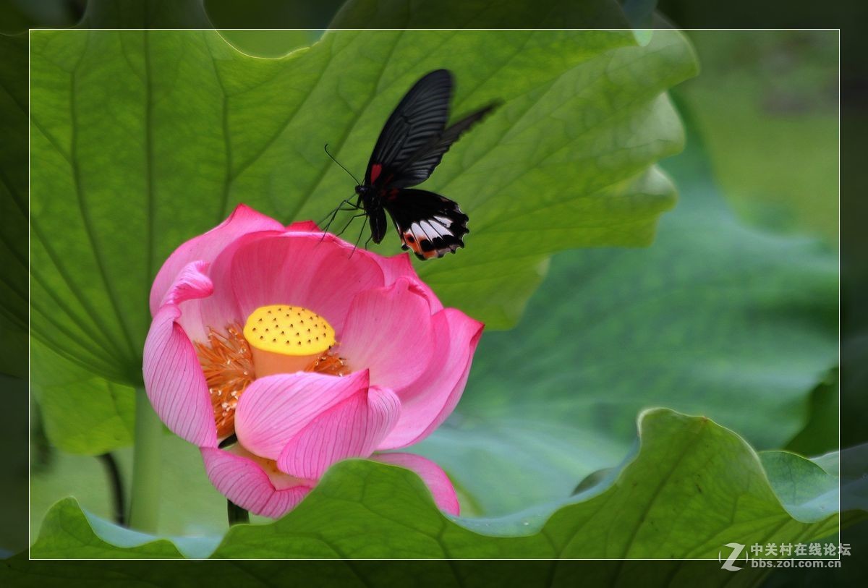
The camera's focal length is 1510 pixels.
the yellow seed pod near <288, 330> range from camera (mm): 636
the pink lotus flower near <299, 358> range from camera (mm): 635
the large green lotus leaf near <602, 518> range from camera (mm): 568
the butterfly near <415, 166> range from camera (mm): 723
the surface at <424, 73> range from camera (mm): 714
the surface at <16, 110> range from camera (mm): 660
